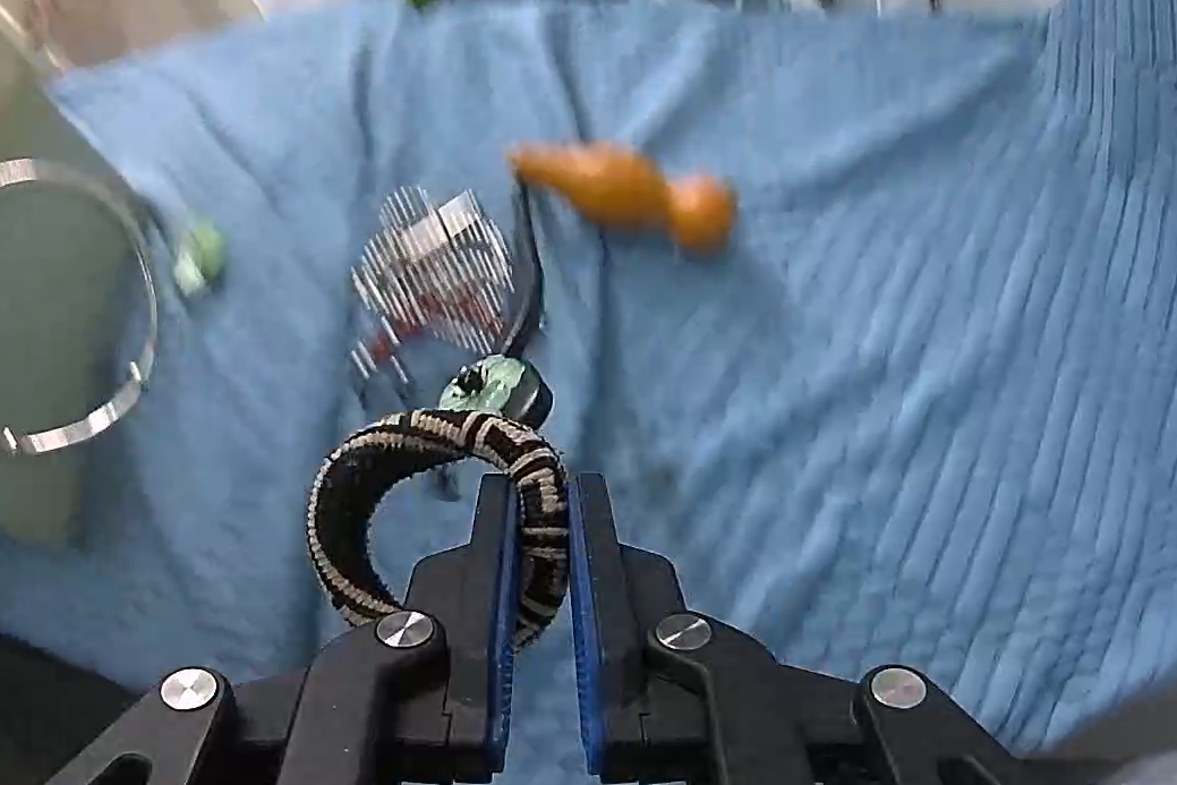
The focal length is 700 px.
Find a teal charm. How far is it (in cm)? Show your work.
Location: (501, 382)
Endpoints: (452, 379), (552, 397)
Span in pixels = √((552 − 452)² + (397 − 379)²) = 102 px
Real span ≈ 2.2 cm
Depth = focal length × real span / span in pixels = 700 × 2.2 / 102 = 15.1 cm
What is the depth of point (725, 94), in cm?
30.0
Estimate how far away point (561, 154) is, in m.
0.266
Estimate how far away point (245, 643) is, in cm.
21.2
